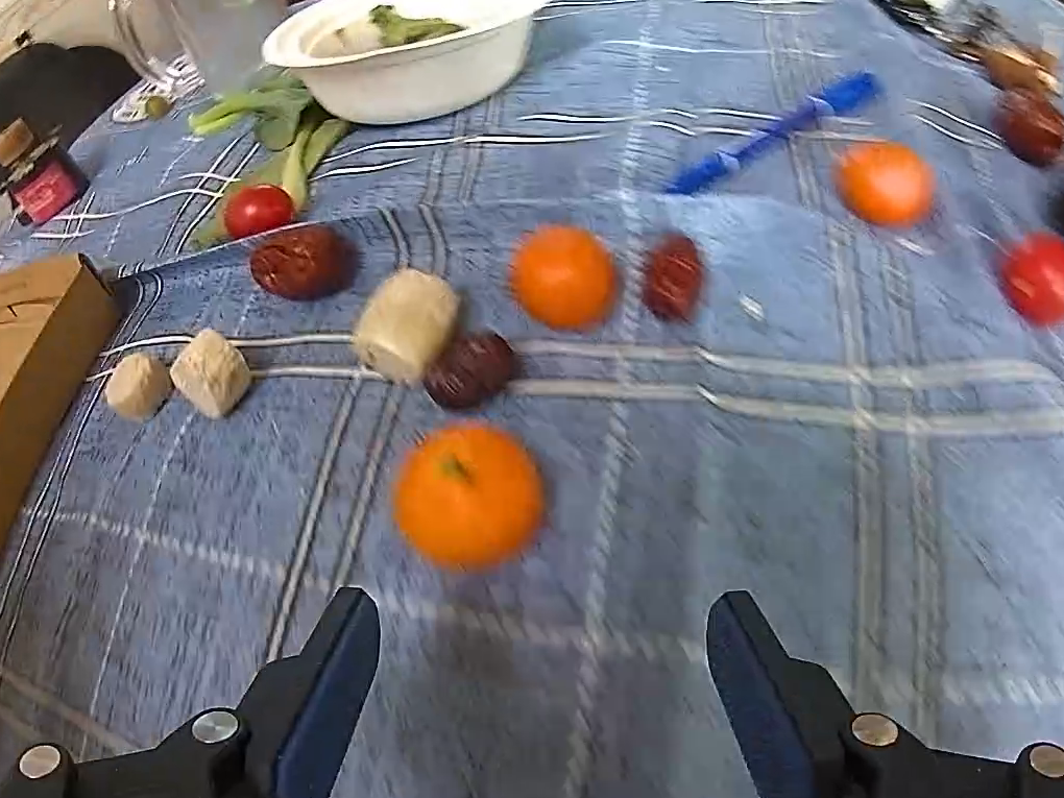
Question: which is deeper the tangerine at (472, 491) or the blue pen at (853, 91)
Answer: the blue pen

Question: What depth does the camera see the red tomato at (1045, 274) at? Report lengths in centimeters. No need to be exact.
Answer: roughly 15 cm

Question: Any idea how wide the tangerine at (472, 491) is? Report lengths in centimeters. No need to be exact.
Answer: roughly 4 cm

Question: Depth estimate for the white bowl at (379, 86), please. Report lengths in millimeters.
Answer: roughly 258 mm

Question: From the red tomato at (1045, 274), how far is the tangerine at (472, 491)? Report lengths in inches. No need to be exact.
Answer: roughly 7 in

